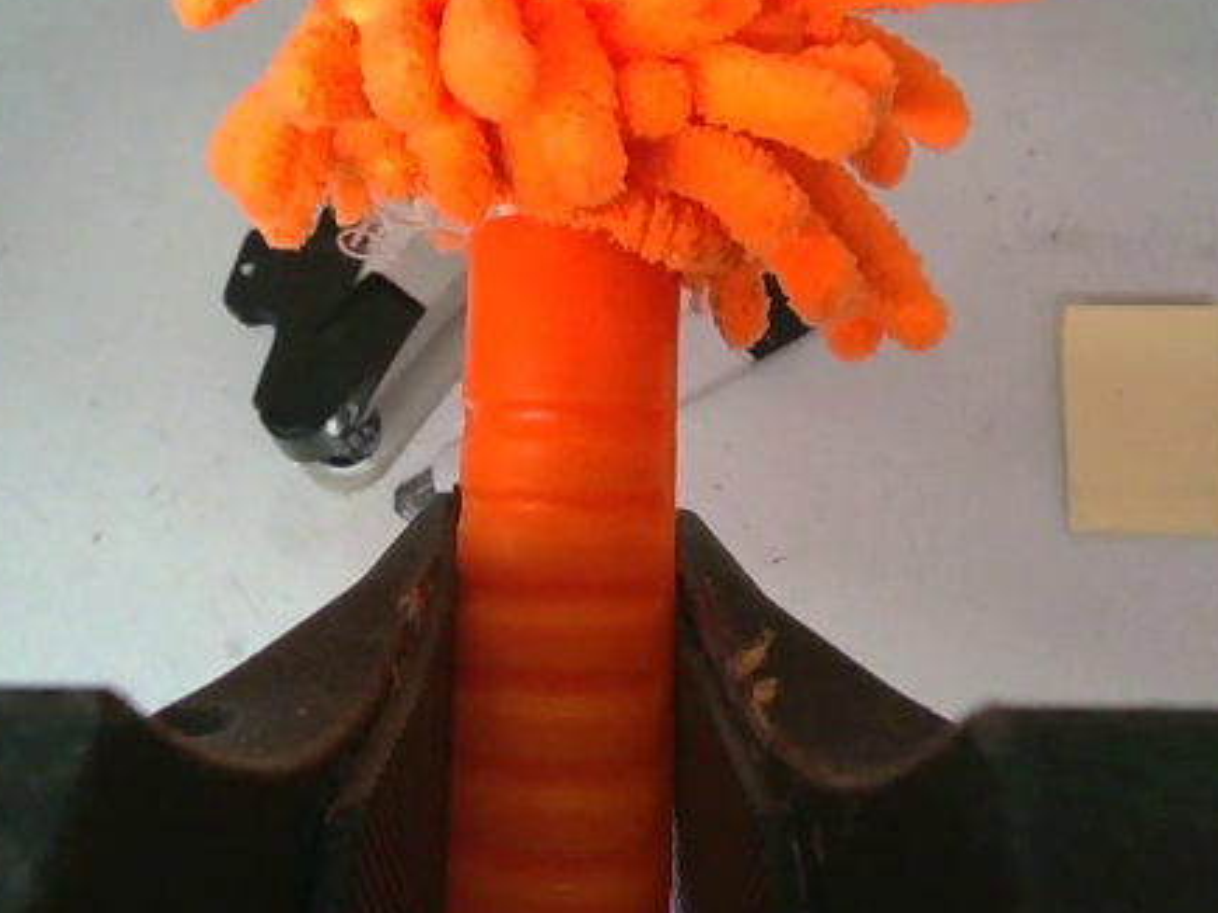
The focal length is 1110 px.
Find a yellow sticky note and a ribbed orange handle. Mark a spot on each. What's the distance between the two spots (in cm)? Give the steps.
Yellow sticky note: at (1149, 413), depth ≈ 36.3 cm
Ribbed orange handle: at (569, 455), depth ≈ 11.6 cm
Gap in the image plane ≈ 18.8 cm
Depth gap = 36.3 − 11.6 = 24.7 cm
Total distance = √(gap in the image plane² + depth gap²) = √(18.8² + 24.7²) = 31.0 cm
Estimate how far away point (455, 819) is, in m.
0.11
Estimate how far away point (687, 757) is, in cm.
10.0
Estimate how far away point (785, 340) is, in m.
0.38
